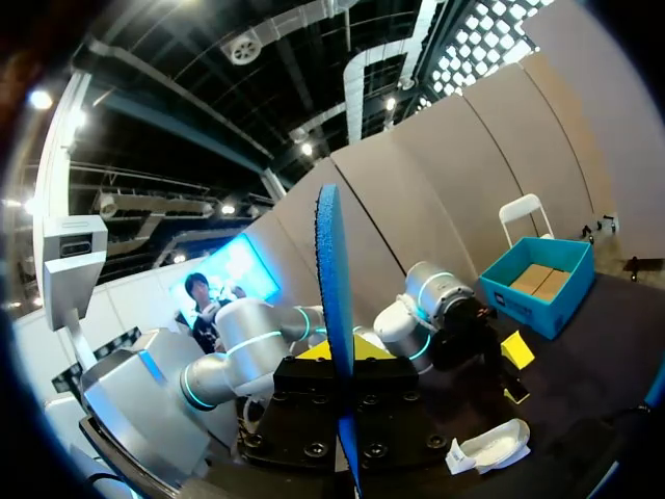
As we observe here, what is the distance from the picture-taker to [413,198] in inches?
68.83

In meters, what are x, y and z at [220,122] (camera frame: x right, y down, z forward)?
(-2.563, -2.708, 3.282)

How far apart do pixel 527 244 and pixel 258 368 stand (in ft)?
3.339

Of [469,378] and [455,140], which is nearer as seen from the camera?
[469,378]

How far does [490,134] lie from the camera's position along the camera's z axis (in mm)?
1440

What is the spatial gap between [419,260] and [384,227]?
0.408 metres

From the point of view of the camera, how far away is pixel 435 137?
1.615 m

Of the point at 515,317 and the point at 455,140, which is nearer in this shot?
the point at 515,317

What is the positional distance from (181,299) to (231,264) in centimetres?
60.3

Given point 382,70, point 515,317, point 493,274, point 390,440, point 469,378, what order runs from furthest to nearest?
point 382,70, point 493,274, point 515,317, point 469,378, point 390,440

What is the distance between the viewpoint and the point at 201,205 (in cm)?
485.1

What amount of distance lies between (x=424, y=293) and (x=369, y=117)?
21.212 ft

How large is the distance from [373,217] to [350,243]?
11.03 inches

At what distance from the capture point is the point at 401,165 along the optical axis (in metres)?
1.729

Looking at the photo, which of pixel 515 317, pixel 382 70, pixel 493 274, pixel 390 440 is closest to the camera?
pixel 390 440

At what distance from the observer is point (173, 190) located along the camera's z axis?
391.2 cm

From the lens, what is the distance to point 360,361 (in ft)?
0.290

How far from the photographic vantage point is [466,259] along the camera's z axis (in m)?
1.882

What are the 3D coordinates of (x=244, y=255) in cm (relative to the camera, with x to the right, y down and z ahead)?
(-96.9, -0.4, 191.2)

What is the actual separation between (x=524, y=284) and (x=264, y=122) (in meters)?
5.472

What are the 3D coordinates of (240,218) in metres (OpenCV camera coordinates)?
(-3.106, -1.073, 5.784)

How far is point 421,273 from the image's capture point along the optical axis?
17.69 inches

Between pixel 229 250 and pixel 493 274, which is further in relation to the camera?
pixel 229 250
